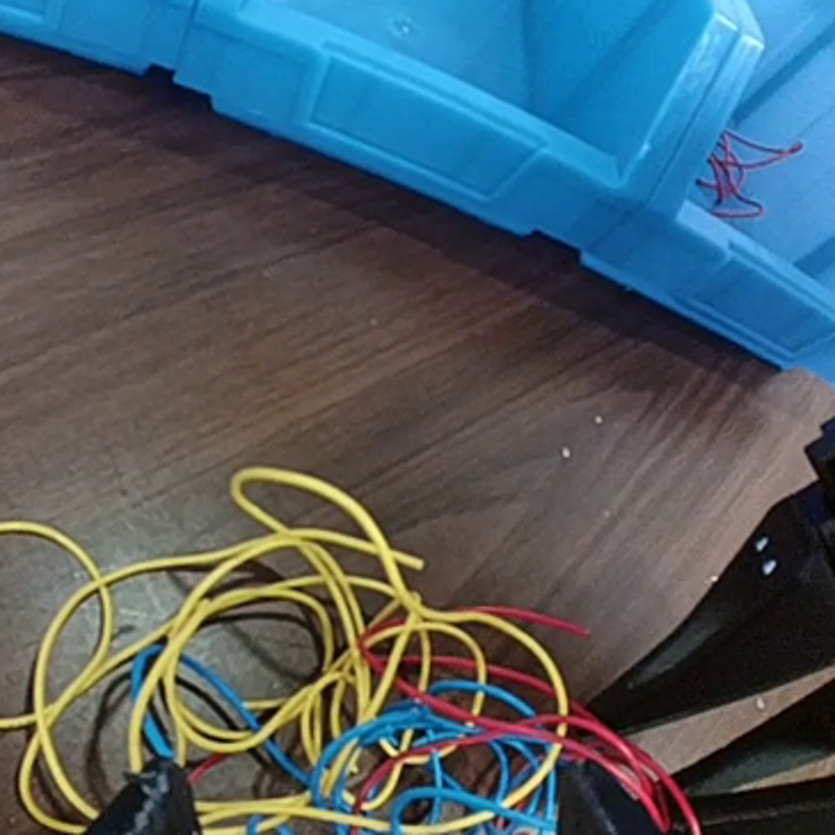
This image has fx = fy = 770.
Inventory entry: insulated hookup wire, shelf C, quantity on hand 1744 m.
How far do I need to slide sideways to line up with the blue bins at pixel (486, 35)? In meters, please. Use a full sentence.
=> The side offset from the fingertips to the blue bins at pixel (486, 35) works out to 0.053 meters right.
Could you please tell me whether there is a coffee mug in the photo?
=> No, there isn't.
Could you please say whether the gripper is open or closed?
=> It is open.
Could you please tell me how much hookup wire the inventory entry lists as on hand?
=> The entry lists 1744 m of hookup wire on hand.
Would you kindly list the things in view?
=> Blue plastic bins, yellow, blue and red wires, a brown wood-grain surface and some black gripper parts are in view.
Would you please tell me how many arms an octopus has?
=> An octopus has eight arms.
